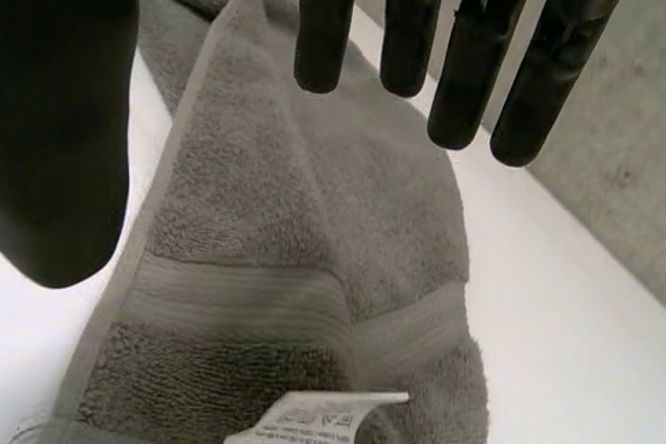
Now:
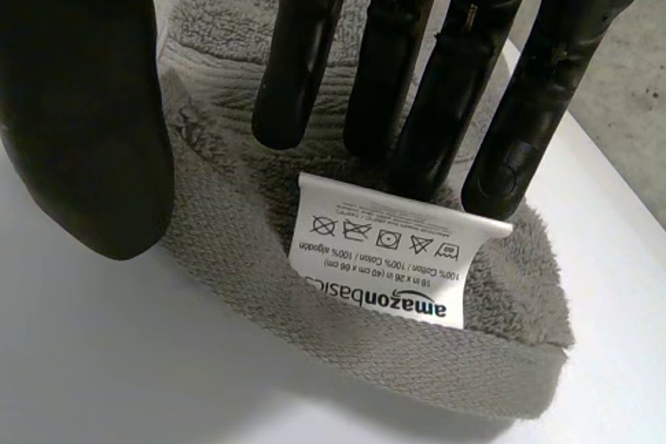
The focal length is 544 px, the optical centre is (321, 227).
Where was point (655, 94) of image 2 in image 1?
[627, 173]
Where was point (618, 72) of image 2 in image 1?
[591, 155]
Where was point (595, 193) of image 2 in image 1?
[575, 276]
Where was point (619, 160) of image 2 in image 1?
[604, 236]
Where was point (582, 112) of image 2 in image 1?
[564, 193]
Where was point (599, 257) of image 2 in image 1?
[576, 344]
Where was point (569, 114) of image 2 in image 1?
[551, 197]
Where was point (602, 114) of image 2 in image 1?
[581, 195]
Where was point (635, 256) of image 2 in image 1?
[617, 335]
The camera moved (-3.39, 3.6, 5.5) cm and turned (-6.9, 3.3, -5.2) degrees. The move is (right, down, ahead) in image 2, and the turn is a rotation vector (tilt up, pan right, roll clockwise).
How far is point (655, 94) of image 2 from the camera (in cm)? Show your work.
Same point in image 1: (627, 173)
Lens distortion: small
Corrected for the turn = (627, 173) rotated by (6.9, -3.3, 5.2) degrees = (598, 135)
Shift in x = 598 − 655 = -57 px
Pixels from centre = 598 − 321 = 277 px
Depth = (focal length × move right − pixels from centre × move ahead) / shift = (544 × (-3.39) − 277 × 5.5) / (-57) = (-1844.16 − 1523.5) / (-57) = -3367.66 / (-57) = 59.1 cm
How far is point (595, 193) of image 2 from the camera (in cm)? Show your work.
Same point in image 1: (575, 276)
Lens distortion: small
Corrected for the turn = (575, 276) rotated by (6.9, -3.3, 5.2) degrees = (534, 231)
Shift in x = 534 − 595 = -61 px
Pixels from centre = 534 − 321 = 213 px
Depth = (focal length × move right − pixels from centre × move ahead) / shift = (544 × (-3.39) − 213 × 5.5) / (-61) = (-1844.16 − 1171.5) / (-61) = -3015.66 / (-61) = 49.4 cm
